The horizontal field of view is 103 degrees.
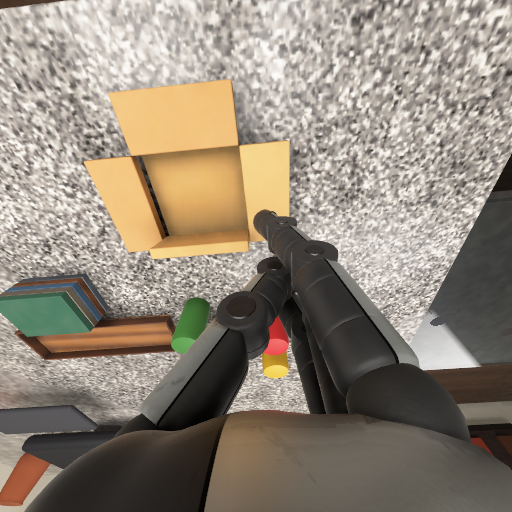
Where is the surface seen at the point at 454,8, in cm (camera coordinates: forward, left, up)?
(20.0, -19.8, 24.6)

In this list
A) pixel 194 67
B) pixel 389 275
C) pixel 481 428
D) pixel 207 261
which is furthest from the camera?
pixel 481 428

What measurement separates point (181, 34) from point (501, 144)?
0.413m

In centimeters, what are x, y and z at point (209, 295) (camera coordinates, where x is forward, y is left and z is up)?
(40.0, 9.3, -7.9)

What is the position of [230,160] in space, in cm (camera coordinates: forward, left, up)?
(26.5, 3.4, 12.6)

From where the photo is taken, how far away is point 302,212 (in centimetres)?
31.1

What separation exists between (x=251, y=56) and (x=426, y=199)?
305mm

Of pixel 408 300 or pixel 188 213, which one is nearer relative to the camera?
pixel 188 213

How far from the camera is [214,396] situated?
0.196 feet

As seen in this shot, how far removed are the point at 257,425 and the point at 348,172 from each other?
0.315 metres

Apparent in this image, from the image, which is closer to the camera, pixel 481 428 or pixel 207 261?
pixel 207 261

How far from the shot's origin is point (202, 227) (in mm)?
316

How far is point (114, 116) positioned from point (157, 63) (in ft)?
0.261

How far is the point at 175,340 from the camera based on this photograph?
0.331 metres

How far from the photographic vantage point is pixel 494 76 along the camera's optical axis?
22.8 centimetres

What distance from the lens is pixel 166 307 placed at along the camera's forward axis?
16.39 inches

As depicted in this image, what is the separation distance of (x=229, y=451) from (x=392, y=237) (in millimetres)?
391

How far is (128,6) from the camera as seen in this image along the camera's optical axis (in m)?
0.195

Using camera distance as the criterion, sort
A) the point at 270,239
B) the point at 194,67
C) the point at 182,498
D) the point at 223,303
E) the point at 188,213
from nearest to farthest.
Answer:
the point at 182,498
the point at 223,303
the point at 270,239
the point at 194,67
the point at 188,213

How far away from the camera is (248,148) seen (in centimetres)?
23.8

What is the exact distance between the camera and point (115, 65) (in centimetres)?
21.8

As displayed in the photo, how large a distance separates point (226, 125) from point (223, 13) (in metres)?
0.098

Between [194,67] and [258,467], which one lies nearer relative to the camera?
[258,467]
